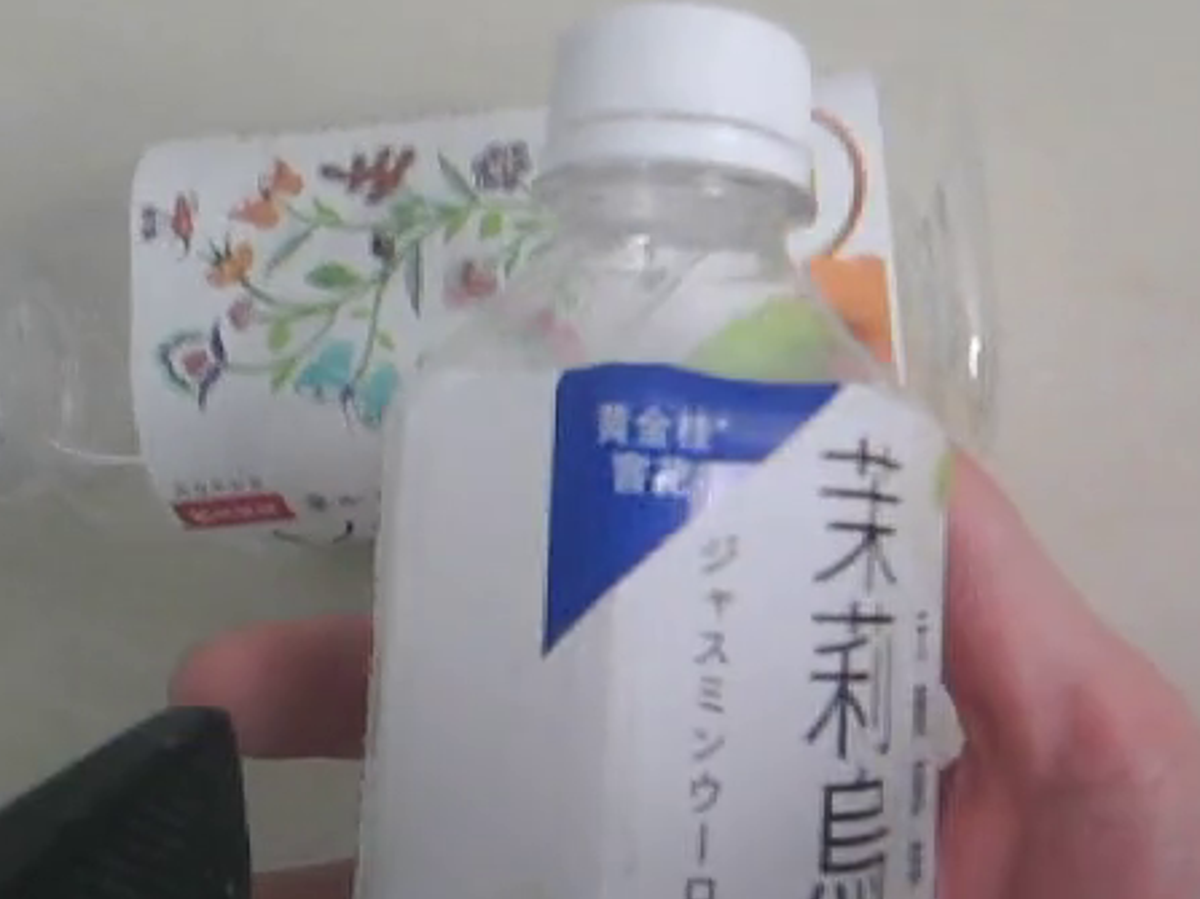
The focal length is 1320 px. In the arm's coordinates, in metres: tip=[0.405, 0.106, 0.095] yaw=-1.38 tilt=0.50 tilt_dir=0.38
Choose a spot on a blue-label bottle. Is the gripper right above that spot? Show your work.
Blue-label bottle: at (691, 656)
Going straight down, the gripper lands at: (780, 812)
Error right in the image ≈ -0.007 m
Error up in the image ≈ 0.013 m
Image right, in the arm's axes = (cos(yaw), sin(yaw)) = (cos(-1.38), sin(-1.38)) = (0.190, -0.982)
Image up, in the arm's axes = (-sin(yaw), cos(yaw)) = (0.982, 0.190)
Move = error right · image right + error up · image up = -0.007 · (0.190, -0.982) + 0.013 · (0.982, 0.190) = (0.011, 0.009) m
Goal = tip + move = (0.405, 0.106) + (0.011, 0.009) = (0.416, 0.115) m
Length of the move = √(0.011² + 0.009²) = 0.014 m
Lined up (within 0.02 m)? 0.014 < 0.02, so yes
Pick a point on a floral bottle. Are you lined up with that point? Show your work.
Floral bottle: at (315, 304)
Going straight down, the gripper lands at: (780, 812)
Error right in the image ≈ -0.074 m
Error up in the image ≈ 0.062 m
Image right, in the arm's axes = (cos(yaw), sin(yaw)) = (cos(-1.38), sin(-1.38)) = (0.190, -0.982)
Image up, in the arm's axes = (-sin(yaw), cos(yaw)) = (0.982, 0.190)
Move = error right · image right + error up · image up = -0.074 · (0.190, -0.982) + 0.062 · (0.982, 0.190) = (0.047, 0.084) m
Goal = tip + move = (0.405, 0.106) + (0.047, 0.084) = (0.452, 0.190) m
Length of the move = √(0.047² + 0.084²) = 0.096 m
Lined up (within 0.02 m)? 0.096 ≥ 0.02, so no
